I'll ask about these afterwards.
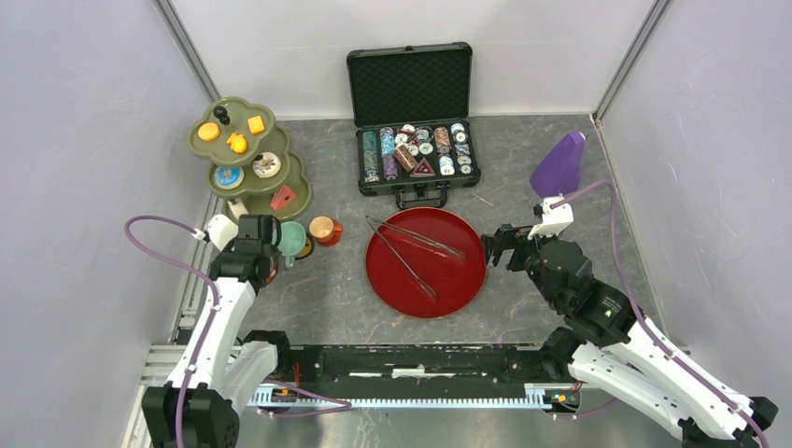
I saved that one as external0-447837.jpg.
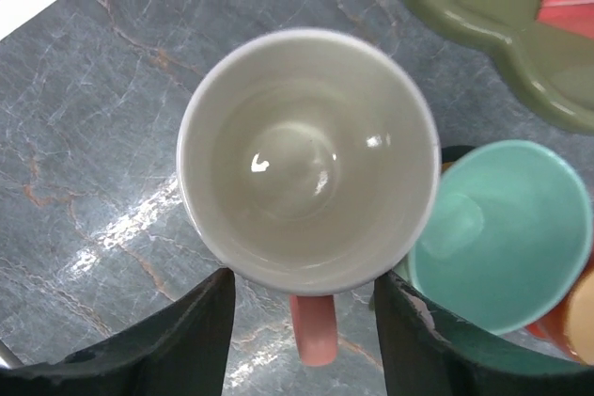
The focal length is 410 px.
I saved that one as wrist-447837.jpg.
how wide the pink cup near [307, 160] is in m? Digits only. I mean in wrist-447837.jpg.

0.082

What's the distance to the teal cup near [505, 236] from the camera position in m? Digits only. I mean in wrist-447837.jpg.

0.232

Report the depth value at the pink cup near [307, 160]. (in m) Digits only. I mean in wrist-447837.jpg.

0.161

